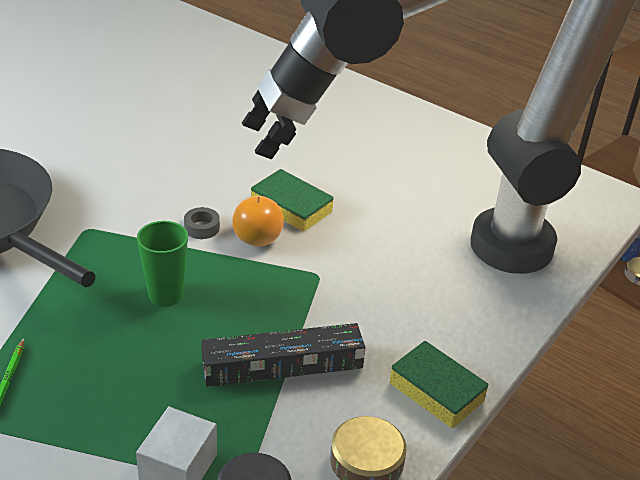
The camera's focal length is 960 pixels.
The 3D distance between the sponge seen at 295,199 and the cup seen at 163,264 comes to 28 cm.
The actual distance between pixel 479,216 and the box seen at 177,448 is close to 61 cm.
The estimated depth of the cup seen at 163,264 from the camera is 123 cm.
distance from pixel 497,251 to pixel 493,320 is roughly 11 cm
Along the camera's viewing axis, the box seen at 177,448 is 104 cm out.
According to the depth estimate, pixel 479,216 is 143 cm from the camera.
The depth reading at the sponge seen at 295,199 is 144 cm.
